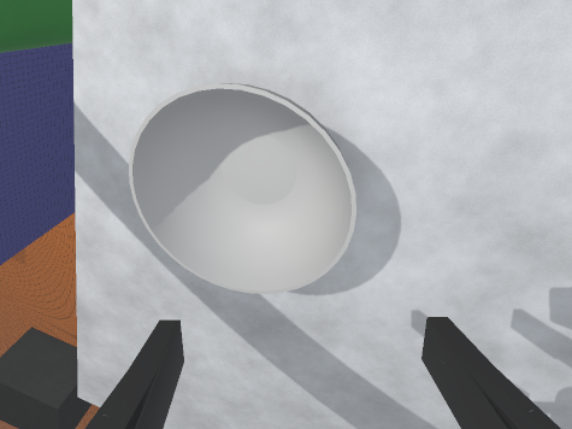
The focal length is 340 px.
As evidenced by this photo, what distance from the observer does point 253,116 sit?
26.0 cm

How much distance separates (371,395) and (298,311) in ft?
0.479

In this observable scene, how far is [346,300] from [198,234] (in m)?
0.161

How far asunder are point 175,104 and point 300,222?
138 millimetres

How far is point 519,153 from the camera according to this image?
245mm

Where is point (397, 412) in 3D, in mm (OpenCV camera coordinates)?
(130, 231, 426)

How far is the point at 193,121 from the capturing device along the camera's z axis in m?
0.256

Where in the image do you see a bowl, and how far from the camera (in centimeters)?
[242, 188], 30.2 centimeters

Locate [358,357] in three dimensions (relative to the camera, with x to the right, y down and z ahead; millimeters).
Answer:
(78, 155, 391)

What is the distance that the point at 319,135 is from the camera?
0.234 m

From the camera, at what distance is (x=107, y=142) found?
0.311 meters

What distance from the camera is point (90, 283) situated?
1.404 ft

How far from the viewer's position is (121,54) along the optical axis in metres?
0.264

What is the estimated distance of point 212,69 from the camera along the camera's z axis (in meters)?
0.255
